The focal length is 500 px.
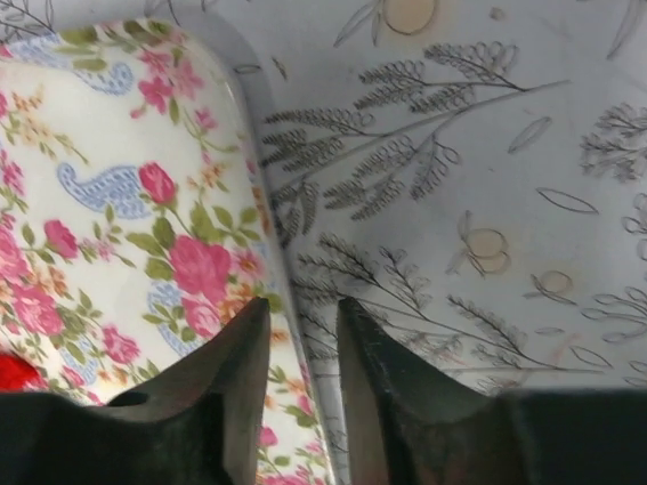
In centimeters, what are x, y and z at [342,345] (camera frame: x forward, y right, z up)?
(13.0, 0.5, -2.7)

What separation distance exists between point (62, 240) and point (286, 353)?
90 mm

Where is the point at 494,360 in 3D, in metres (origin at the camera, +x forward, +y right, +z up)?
(0.146, 0.050, -0.035)

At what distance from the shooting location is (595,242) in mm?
120

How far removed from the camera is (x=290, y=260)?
0.152m

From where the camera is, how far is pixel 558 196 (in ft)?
0.386

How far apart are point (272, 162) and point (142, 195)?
0.148 ft

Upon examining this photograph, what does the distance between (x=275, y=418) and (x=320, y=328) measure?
5.0cm

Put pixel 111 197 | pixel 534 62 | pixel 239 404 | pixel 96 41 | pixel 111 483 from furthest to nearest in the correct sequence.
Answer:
pixel 111 197
pixel 96 41
pixel 534 62
pixel 239 404
pixel 111 483

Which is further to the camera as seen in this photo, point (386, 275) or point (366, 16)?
point (386, 275)

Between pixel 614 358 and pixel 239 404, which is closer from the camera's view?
pixel 239 404

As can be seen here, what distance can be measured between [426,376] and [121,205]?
11.3cm

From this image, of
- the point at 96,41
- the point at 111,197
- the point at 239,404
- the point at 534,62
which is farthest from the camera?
the point at 111,197

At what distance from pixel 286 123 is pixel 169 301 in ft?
0.261

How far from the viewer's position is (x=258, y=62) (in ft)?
0.407

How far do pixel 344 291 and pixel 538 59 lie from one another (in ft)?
0.264

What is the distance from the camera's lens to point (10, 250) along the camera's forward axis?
0.186 m

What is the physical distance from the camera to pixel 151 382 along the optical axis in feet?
0.274

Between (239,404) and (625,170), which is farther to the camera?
(625,170)

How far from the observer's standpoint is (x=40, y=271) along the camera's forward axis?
7.34 inches

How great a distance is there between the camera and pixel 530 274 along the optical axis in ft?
0.425

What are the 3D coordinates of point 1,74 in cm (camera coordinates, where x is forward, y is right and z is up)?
(14.5, -9.8, 5.1)

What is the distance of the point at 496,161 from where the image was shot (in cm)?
11.8
